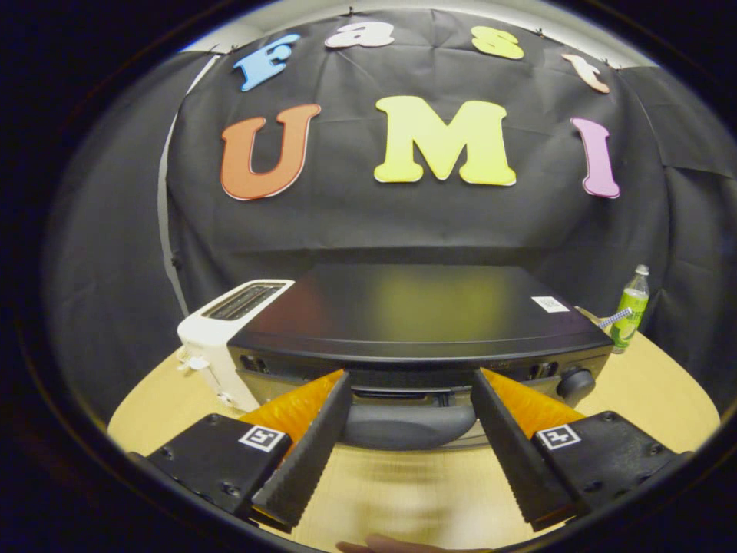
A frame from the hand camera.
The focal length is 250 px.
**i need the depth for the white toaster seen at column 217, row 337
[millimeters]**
241mm.

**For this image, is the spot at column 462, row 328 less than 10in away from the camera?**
Yep.

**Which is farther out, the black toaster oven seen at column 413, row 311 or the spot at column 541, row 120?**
The spot at column 541, row 120.

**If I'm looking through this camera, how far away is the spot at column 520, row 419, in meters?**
0.07m.

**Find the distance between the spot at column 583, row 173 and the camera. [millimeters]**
449mm.

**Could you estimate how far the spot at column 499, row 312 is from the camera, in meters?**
0.20m.

